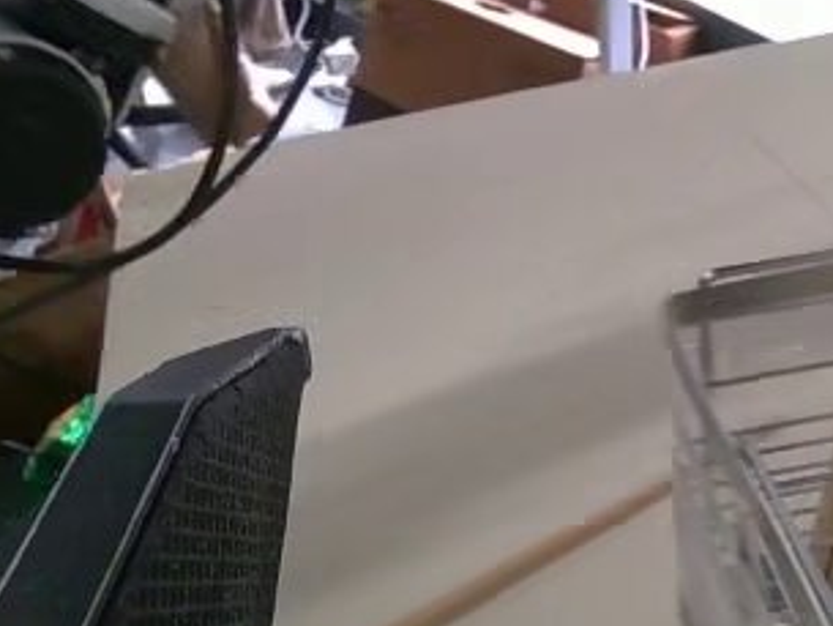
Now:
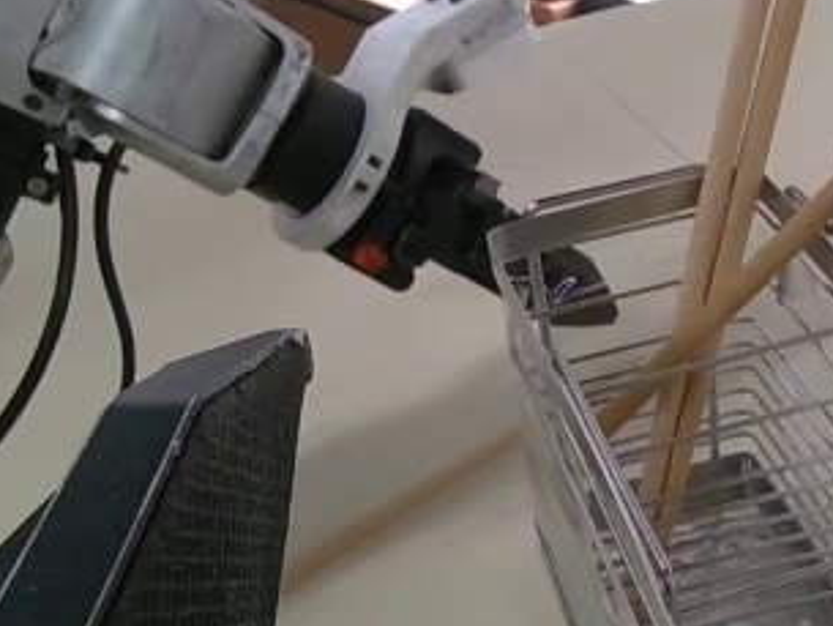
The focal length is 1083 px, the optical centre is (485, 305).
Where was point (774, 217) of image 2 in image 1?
out of view
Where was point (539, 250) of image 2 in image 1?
[714, 319]
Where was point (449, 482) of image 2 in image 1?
[578, 536]
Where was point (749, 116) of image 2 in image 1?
out of view
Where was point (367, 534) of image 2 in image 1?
[493, 584]
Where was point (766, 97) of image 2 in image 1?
out of view
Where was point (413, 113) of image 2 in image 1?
moved
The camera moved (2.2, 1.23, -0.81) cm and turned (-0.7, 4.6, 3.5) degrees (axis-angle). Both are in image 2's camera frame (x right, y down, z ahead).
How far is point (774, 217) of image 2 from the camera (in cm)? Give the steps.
Same point in image 1: out of view, so can't triangulate
Depth ~ 31.0 cm
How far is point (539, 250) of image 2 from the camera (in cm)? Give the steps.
Same point in image 1: (714, 319)
Lens distortion: small
Corrected for the turn = (714, 319) rotated by (0.7, -4.6, -3.5) degrees = (625, 294)
Disparity in x = 625 - 539 = 86 px
Pixels from centre = 625 - 485 = 140 px
Depth = (focal length * move right - pixels from centre * move ahead) / disparity = (1083 * 2.2 - 140 * (-0.81)) / 86 = (2382.6 - (-113.4)) / 86 = 2496 / 86 = 29.0 cm
